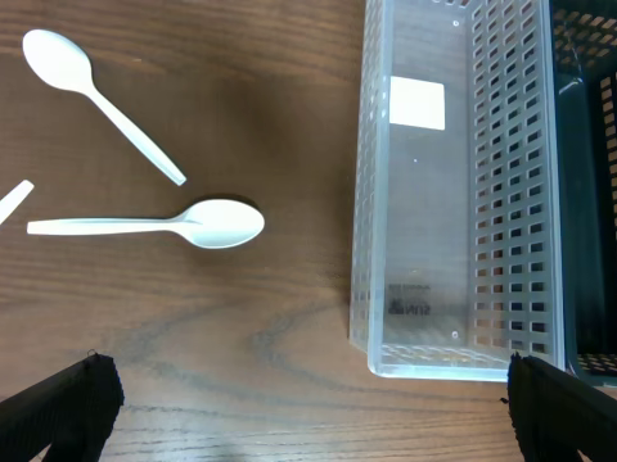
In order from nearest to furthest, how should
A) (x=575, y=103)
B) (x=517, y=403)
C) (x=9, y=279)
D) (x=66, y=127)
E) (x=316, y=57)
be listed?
(x=517, y=403) → (x=9, y=279) → (x=66, y=127) → (x=316, y=57) → (x=575, y=103)

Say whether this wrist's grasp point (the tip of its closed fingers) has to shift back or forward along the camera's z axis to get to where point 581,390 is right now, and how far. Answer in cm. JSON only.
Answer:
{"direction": "back", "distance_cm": 2.4}

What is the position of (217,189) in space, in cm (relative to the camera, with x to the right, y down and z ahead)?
(-7.1, -3.3, 32.7)

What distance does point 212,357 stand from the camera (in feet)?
1.001

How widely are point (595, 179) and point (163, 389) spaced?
1.363ft

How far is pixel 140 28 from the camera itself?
0.338 metres

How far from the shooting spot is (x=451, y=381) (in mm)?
336

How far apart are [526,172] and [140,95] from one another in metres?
0.299

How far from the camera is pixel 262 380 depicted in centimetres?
30.9

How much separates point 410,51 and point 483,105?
83mm

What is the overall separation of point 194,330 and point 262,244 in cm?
8.1

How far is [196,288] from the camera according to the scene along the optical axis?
0.311 m

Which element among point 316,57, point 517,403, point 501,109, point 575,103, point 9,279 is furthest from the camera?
point 575,103

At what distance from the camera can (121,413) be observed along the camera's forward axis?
0.943ft

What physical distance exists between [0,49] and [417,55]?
0.341 meters

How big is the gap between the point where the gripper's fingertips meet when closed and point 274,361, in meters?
0.228

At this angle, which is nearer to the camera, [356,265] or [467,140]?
[356,265]

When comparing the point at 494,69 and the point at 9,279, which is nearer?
the point at 9,279

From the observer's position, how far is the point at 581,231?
37.7cm

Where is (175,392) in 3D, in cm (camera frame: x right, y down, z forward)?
(-9.5, 11.5, 29.6)

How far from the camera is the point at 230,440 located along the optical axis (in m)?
0.298

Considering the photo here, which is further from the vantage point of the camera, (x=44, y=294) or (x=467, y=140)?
(x=467, y=140)

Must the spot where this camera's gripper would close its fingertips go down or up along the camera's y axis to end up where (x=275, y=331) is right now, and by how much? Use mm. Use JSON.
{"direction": "down", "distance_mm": 43}

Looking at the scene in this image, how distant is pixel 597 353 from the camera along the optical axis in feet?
1.159

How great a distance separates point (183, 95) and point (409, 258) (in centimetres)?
22.7

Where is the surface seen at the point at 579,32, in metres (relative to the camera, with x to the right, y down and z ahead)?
(0.234, -0.172, 0.358)

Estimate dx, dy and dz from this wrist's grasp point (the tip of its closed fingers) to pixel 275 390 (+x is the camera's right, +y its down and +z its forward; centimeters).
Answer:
(-2.4, 8.5, 21.4)
